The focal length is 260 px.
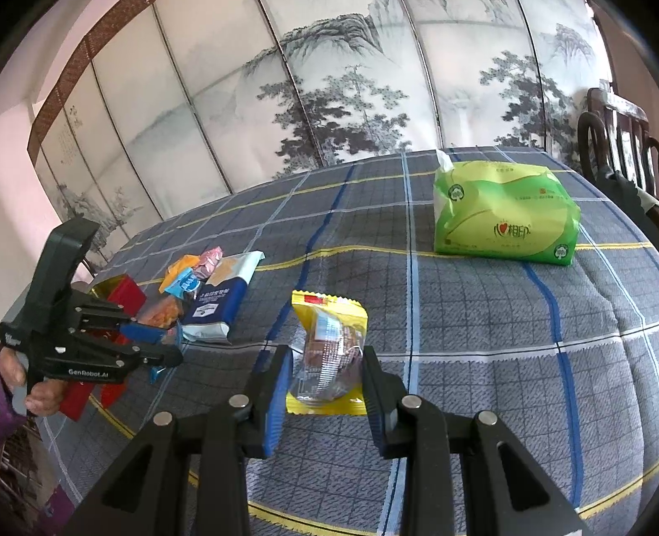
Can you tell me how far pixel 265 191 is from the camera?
0.536 m

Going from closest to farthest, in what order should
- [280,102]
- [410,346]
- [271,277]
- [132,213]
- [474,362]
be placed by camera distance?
[474,362]
[410,346]
[271,277]
[280,102]
[132,213]

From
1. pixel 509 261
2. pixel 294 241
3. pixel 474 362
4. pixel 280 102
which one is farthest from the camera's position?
pixel 280 102

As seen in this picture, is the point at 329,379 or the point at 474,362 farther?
the point at 474,362

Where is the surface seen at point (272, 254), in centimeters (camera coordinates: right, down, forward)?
(-6.6, -1.6, 29.5)

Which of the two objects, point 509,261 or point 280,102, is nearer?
point 509,261

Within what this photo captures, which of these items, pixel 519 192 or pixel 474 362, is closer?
pixel 474 362

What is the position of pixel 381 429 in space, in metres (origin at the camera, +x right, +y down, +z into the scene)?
(0.016, 0.048, 0.065)

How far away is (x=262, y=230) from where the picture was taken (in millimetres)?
361

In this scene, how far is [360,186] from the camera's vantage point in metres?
0.390

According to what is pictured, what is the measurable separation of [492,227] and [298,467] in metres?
0.208

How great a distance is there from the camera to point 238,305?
0.230 metres

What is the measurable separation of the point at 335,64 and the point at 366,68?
11.0cm

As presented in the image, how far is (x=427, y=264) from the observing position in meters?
0.198

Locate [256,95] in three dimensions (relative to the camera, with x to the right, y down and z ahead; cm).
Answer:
(-28.1, -68.6, 82.4)

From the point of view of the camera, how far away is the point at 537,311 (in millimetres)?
132

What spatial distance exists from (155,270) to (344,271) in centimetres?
37.9

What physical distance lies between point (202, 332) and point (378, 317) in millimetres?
151

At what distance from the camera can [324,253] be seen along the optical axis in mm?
251

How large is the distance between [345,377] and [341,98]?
0.975 metres

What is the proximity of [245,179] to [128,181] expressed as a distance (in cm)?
79.3

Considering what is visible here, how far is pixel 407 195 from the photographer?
0.321 metres

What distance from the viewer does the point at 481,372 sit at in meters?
0.120
